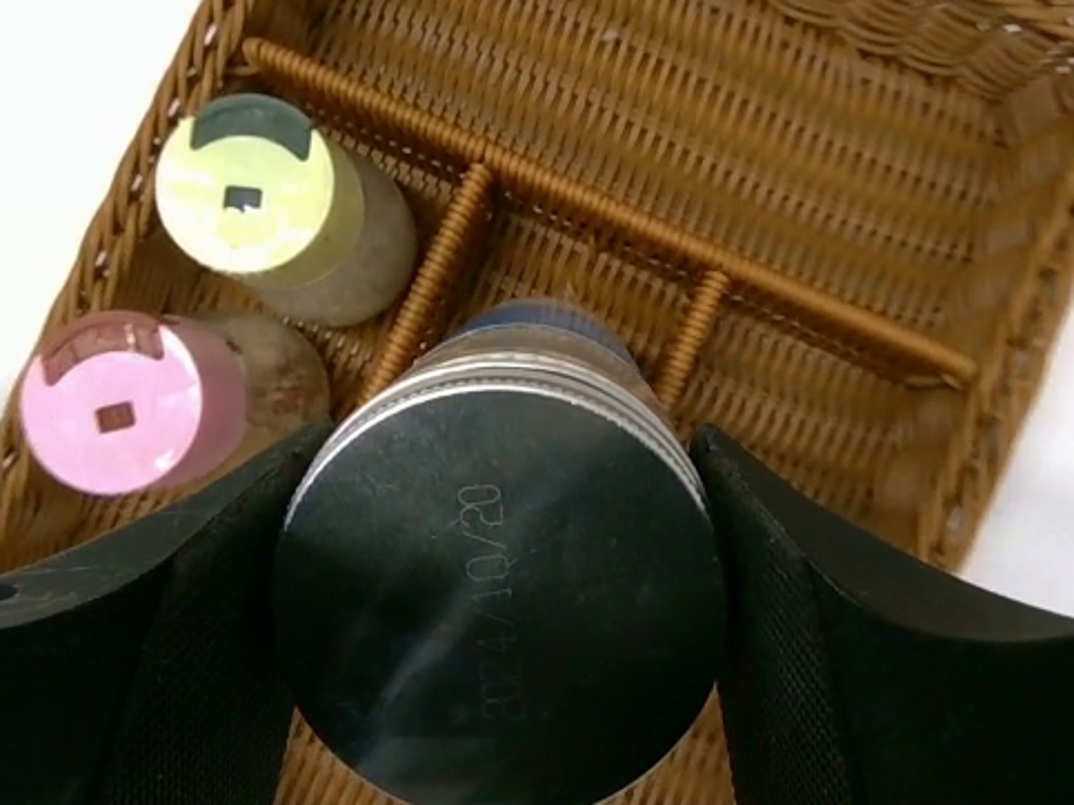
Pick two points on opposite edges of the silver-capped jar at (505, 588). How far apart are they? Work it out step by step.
Actual span ≈ 5.4 cm
Edge pixels: (367, 403), (644, 773)
Span in pixels = sqrt((644 - 367)^2 + (773 - 403)^2) = 462 px
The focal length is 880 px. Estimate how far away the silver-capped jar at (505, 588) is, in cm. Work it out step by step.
Depth = focal length * actual span / span in pixels = 880 * 5.4 / 462 = 10.3 cm
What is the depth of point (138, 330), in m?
0.220
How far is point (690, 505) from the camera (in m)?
0.100
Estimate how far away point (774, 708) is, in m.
0.094
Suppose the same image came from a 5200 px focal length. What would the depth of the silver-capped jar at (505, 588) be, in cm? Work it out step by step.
Depth = focal length * actual span / span in pixels = 5200 * 5.4 / 462 = 60.8 cm
